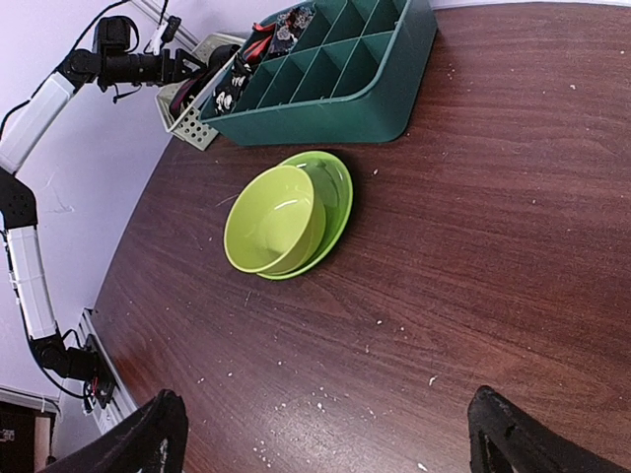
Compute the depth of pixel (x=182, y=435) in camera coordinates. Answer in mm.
91 millimeters
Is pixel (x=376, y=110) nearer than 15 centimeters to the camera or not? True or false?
false
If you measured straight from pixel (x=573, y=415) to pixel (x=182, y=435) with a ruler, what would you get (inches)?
9.1 inches
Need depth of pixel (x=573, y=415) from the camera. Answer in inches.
6.1 inches
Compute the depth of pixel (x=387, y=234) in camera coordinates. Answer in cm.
29.9 centimeters
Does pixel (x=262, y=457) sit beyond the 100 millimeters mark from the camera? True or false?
true
